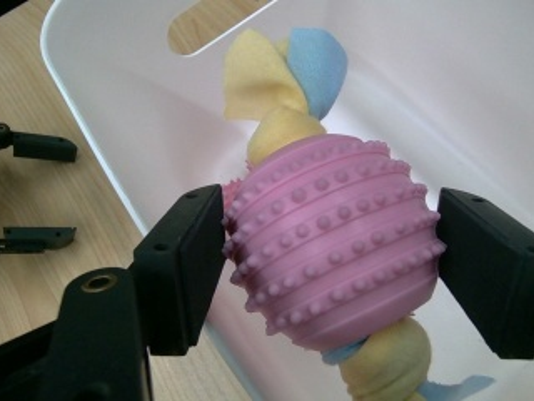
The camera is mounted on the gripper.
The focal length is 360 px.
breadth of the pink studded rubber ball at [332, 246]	0.051 m
